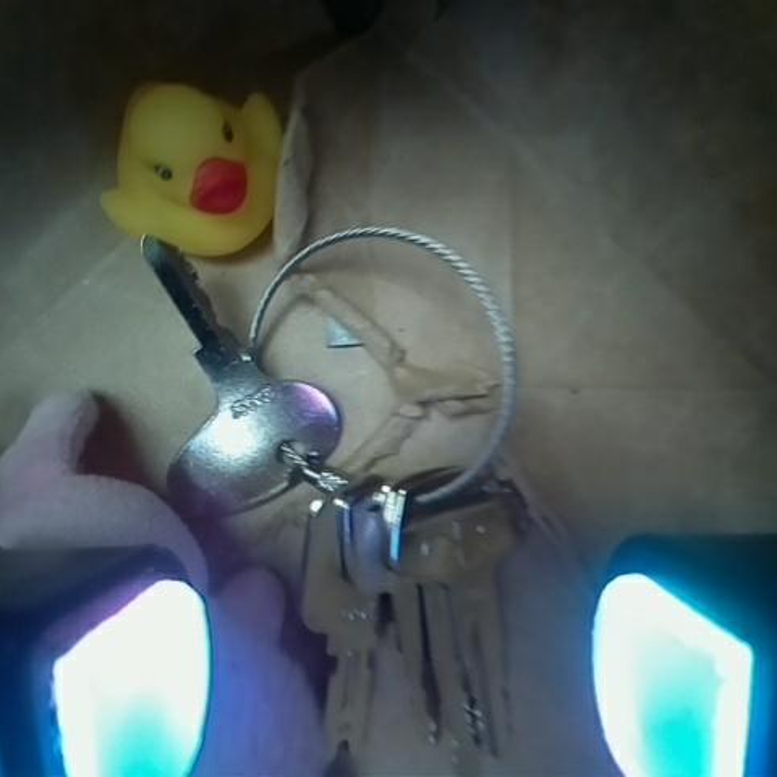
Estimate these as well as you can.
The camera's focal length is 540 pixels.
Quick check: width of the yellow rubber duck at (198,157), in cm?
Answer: 2.8 centimetres
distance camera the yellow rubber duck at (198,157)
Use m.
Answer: 0.086 metres
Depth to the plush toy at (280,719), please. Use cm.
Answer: 8.7 centimetres
